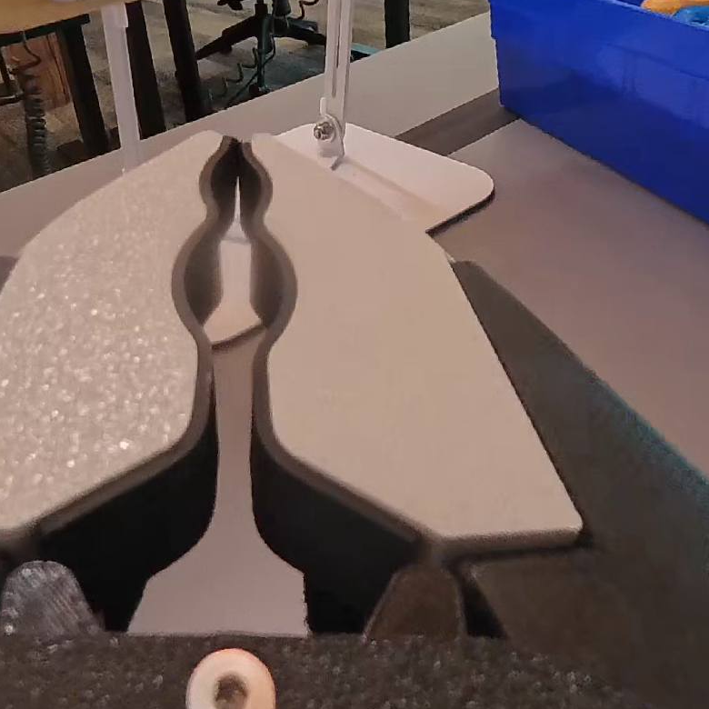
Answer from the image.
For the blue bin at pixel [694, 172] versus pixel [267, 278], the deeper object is the blue bin at pixel [694, 172].
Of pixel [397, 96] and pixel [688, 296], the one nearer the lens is pixel [688, 296].
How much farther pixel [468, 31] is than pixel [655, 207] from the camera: 263 millimetres.
